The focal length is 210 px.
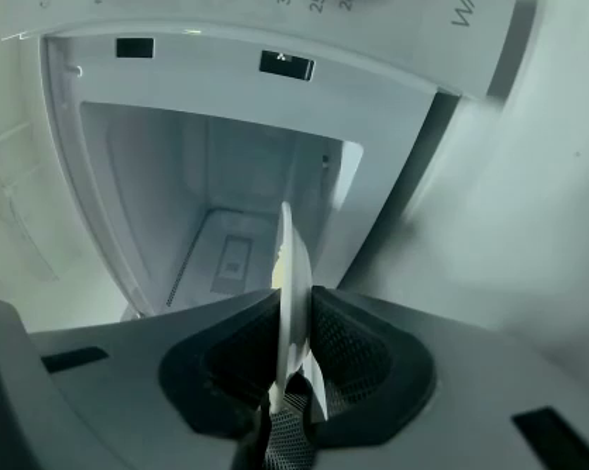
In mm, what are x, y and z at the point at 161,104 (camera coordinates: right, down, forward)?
(-72, -65, 88)

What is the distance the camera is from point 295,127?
0.323 ft

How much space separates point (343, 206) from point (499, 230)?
3.55 inches

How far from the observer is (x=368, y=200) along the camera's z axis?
13.5 centimetres

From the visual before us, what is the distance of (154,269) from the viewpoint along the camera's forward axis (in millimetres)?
245

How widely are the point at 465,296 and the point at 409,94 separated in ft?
0.349

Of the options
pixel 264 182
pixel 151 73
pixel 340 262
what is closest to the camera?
pixel 151 73

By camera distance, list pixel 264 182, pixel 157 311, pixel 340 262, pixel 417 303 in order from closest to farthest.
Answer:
pixel 417 303
pixel 340 262
pixel 157 311
pixel 264 182

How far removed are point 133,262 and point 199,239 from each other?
19.1 centimetres

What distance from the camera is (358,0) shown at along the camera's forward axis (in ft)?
0.128

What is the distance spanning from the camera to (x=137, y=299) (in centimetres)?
23.6

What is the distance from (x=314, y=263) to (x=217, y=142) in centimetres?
29.5

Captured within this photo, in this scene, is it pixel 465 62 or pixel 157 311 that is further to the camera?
pixel 157 311

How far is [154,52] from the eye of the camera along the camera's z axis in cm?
6.8

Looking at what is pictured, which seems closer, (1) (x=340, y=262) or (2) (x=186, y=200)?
(1) (x=340, y=262)

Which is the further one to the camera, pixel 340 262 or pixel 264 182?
pixel 264 182

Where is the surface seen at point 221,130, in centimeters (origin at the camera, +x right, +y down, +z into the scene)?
(-13.1, -18.0, 33.4)

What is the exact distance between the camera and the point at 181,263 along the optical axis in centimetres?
33.0

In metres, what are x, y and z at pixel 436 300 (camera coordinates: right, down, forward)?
(0.080, 0.041, 0.111)

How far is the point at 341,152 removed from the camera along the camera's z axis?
5.49 inches

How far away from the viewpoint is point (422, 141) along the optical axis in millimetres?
115

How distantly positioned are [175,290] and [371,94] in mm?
343

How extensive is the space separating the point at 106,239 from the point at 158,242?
9.1 centimetres
